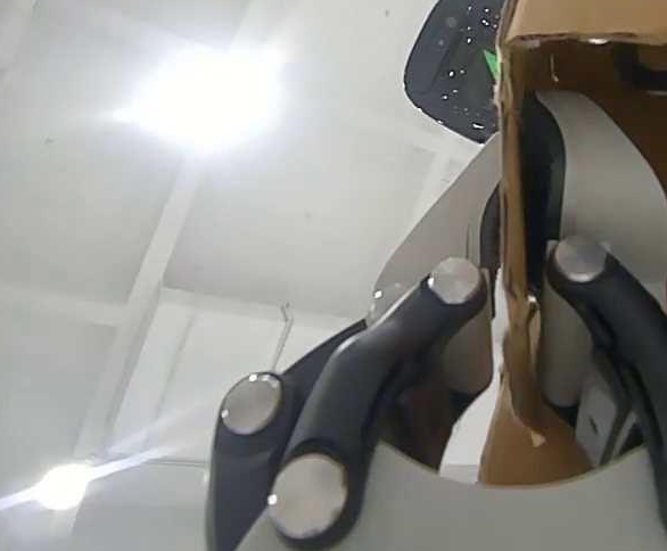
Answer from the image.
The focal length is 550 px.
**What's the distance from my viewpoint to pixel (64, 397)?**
approx. 500.0 centimetres

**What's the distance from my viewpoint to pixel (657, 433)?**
approx. 6.3 centimetres

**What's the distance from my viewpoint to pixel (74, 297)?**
approx. 458.7 centimetres

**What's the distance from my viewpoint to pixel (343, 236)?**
approx. 445.4 centimetres

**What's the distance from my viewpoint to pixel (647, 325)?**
approx. 7.1 centimetres

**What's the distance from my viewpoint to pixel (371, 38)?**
approx. 361.3 centimetres

